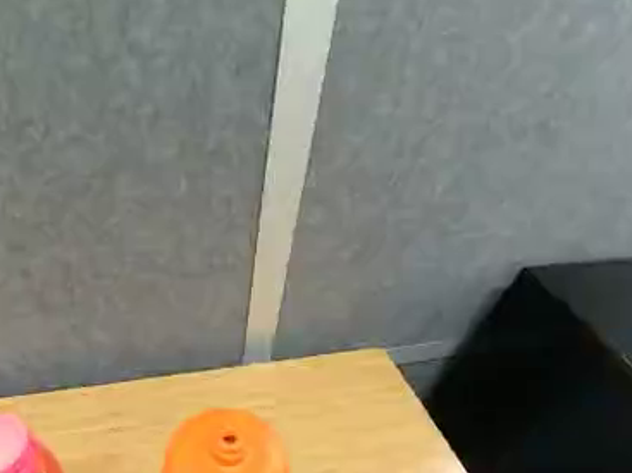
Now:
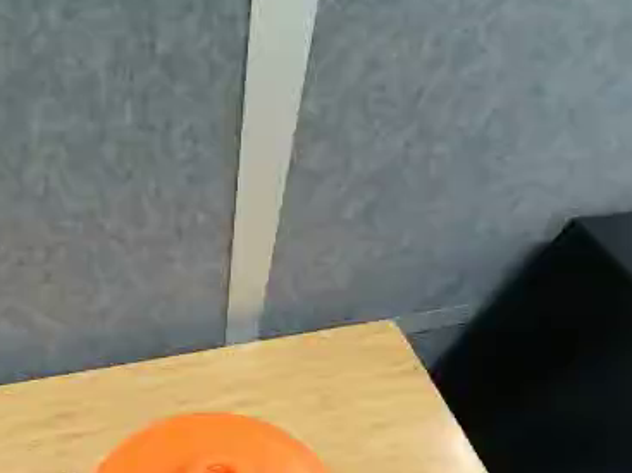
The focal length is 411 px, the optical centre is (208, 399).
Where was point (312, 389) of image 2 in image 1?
[317, 398]
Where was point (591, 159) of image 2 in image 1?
[533, 220]
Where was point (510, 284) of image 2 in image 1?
[482, 321]
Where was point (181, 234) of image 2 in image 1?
[214, 271]
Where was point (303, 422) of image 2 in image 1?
[310, 423]
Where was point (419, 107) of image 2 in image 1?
[392, 182]
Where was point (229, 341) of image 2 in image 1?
[247, 361]
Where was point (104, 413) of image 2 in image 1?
[145, 412]
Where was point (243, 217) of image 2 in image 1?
[262, 259]
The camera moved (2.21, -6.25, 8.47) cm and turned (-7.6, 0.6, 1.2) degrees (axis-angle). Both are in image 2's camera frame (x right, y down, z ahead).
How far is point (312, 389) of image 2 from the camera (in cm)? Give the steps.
In image 1: (317, 398)
Lens distortion: small
Without the rotation = (317, 398) rotated by (7.6, -0.6, -1.2) degrees = (313, 341)
Shift in y = 341 − 389 = -48 px
Pixels from centre = 341 − 399 = -58 px
Depth = (focal length × move down − pixels from centre × move ahead) ÷ shift = (411 × (-6.25) − (-58) × 8.47) ÷ (-48) = (-2568.75 − (-491.26)) ÷ (-48) = -2077.49 ÷ (-48) = 43.3 cm
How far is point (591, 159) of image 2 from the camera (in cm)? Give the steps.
In image 1: (533, 220)
Lens distortion: too large to triangulate
Estimated depth ≈ 38.3 cm
